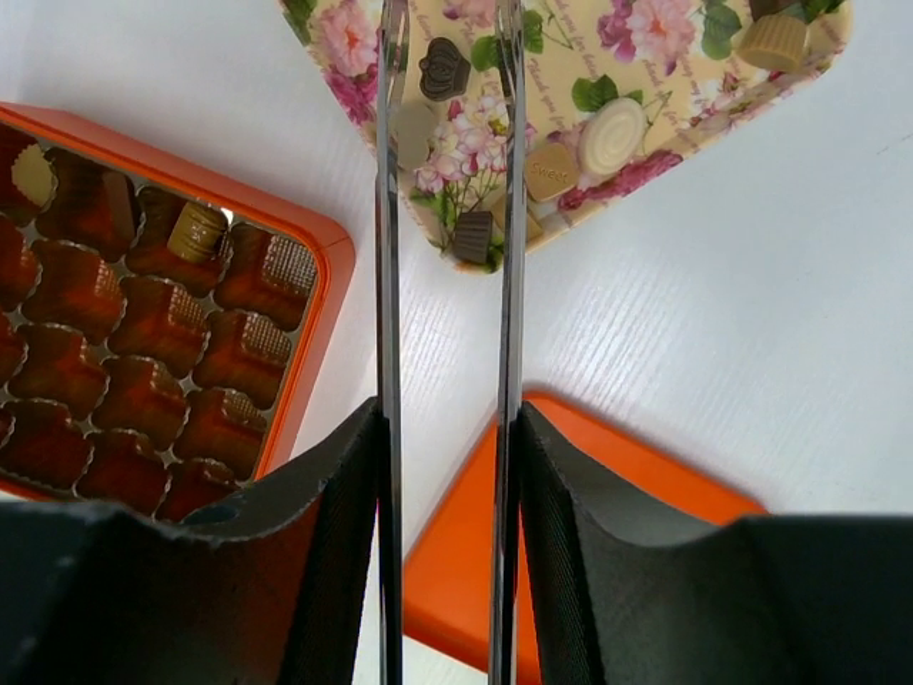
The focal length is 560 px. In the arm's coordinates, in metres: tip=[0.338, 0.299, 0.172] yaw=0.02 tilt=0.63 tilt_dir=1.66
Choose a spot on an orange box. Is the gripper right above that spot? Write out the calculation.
Orange box: pixel (140, 164)
Where the gripper would land: (469, 304)
Offset right in the image ≈ -0.140 m
Offset up in the image ≈ 0.069 m
Image right, in the arm's axes = (cos(yaw), sin(yaw)) = (cos(0.02), sin(0.02)) = (1.000, 0.020)
Image up, in the arm's axes = (-sin(yaw), cos(yaw)) = (-0.020, 1.000)
Move = offset right × image right + offset up × image up = -0.140 × (1.000, 0.020) + 0.069 × (-0.020, 1.000) = (-0.141, 0.066) m
Goal = tip + move = (0.338, 0.299) + (-0.141, 0.066) = (0.197, 0.365) m
Length of the move = √((-0.141)² + 0.066²) = 0.156 m
Lined up (within 0.02 m)? 0.156 ≥ 0.02, so no
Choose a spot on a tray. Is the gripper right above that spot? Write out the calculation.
Tray: pixel (588, 60)
Where the gripper would land: (469, 304)
Offset right in the image ≈ 0.055 m
Offset up in the image ≈ 0.118 m
Image right, in the arm's axes = (cos(yaw), sin(yaw)) = (cos(0.02), sin(0.02)) = (1.000, 0.020)
Image up, in the arm's axes = (-sin(yaw), cos(yaw)) = (-0.020, 1.000)
Move = offset right × image right + offset up × image up = 0.055 × (1.000, 0.020) + 0.118 × (-0.020, 1.000) = (0.053, 0.119) m
Goal = tip + move = (0.338, 0.299) + (0.053, 0.119) = (0.391, 0.418) m
Length of the move = √(0.053² + 0.119²) = 0.130 m
Lined up (within 0.02 m)? 0.130 ≥ 0.02, so no
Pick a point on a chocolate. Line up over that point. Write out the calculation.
Chocolate: pixel (445, 67)
Where the gripper would land: (469, 304)
Offset right in the image ≈ -0.010 m
Offset up in the image ≈ 0.112 m
Image right, in the arm's axes = (cos(yaw), sin(yaw)) = (cos(0.02), sin(0.02)) = (1.000, 0.020)
Image up, in the arm's axes = (-sin(yaw), cos(yaw)) = (-0.020, 1.000)
Move = offset right × image right + offset up × image up = -0.010 × (1.000, 0.020) + 0.112 × (-0.020, 1.000) = (-0.012, 0.112) m
Goal = tip + move = (0.338, 0.299) + (-0.012, 0.112) = (0.326, 0.411) m
Length of the move = √((-0.012)² + 0.112²) = 0.113 m
Lined up already (within 0.02 m)? 0.113 ≥ 0.02, so no
